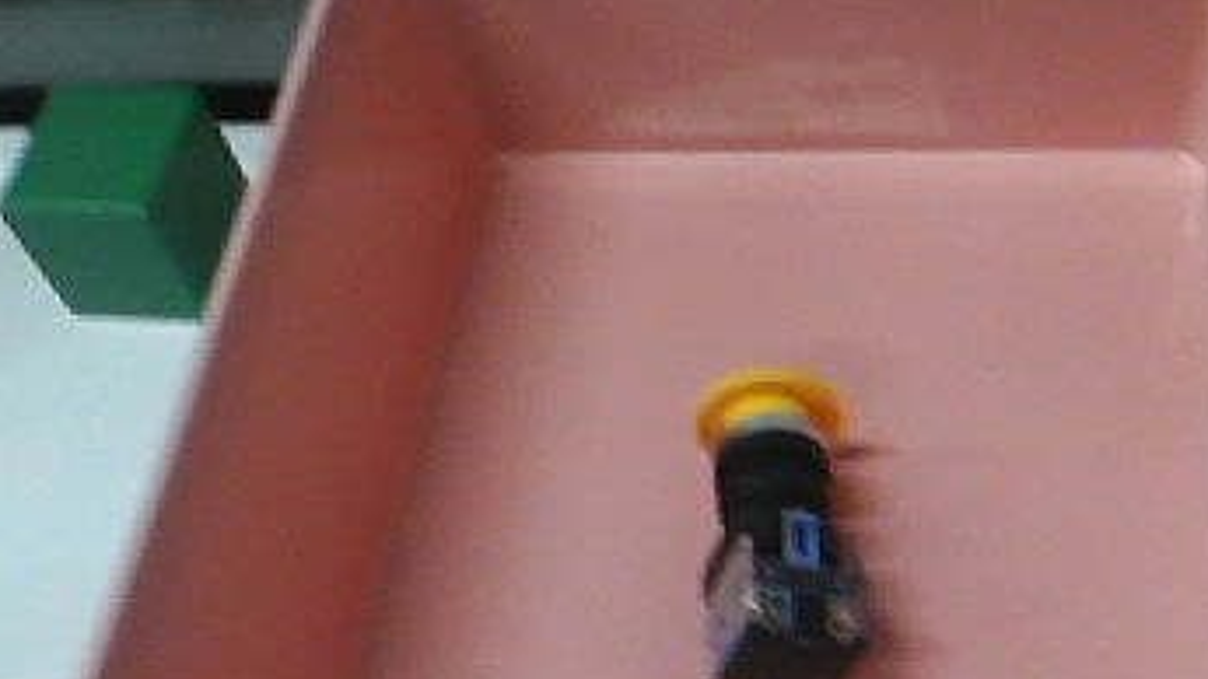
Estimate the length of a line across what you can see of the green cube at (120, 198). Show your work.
True span ~ 6.7 cm
Edge pixels: (120, 89), (120, 313)
Span in pixels = 313 - 89 = 224 px
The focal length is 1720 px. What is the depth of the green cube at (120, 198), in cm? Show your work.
Distance = focal length * true span / span in pixels = 1720 * 6.7 / 224 = 51.4 cm
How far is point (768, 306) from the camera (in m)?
0.488
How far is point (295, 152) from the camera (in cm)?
41.8
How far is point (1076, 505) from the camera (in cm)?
43.6
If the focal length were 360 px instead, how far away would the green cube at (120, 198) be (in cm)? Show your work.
Distance = focal length * true span / span in pixels = 360 * 6.7 / 224 = 10.8 cm
